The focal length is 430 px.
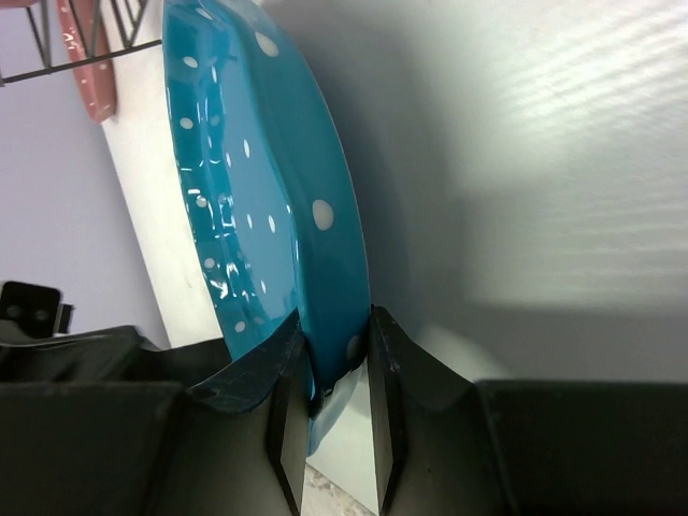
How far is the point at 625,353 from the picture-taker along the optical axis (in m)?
0.10

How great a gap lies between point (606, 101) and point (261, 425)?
9.2 centimetres

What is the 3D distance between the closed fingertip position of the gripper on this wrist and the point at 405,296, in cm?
2.7

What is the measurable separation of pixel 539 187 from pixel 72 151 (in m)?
0.79

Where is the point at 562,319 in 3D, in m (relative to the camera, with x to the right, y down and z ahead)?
(0.057, 0.016, 0.109)

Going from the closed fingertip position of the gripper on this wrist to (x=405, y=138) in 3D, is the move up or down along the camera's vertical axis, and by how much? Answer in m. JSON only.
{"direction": "up", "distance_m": 0.059}

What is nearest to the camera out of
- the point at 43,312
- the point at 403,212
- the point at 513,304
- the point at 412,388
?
the point at 412,388

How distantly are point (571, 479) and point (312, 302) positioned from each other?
0.290 feet

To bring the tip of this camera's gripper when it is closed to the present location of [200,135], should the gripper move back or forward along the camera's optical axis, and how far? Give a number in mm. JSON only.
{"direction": "forward", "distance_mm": 88}

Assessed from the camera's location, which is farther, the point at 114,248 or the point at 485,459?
the point at 114,248

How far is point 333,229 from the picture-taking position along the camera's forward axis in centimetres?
11.6

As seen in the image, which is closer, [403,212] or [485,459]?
[485,459]

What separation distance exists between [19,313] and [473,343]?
31.2 cm

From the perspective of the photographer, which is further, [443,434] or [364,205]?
[364,205]

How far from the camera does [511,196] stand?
0.367 feet

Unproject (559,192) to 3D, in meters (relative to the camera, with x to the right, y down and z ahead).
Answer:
(0.053, -0.015, 0.101)

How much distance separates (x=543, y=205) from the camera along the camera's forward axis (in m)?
0.10

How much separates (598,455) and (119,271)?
2.640 ft

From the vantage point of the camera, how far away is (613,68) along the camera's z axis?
85 mm

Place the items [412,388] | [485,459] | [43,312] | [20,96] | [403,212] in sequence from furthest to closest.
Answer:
[20,96]
[43,312]
[403,212]
[412,388]
[485,459]

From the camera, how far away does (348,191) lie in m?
0.12

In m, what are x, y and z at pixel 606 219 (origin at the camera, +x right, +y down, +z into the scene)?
(0.059, -0.008, 0.093)

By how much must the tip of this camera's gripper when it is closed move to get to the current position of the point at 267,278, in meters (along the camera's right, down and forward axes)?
(-0.039, -0.009, 0.078)

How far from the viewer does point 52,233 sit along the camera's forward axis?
2.226 feet

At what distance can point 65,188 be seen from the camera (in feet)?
2.27

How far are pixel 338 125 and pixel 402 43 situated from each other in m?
0.04

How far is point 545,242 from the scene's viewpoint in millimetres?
107
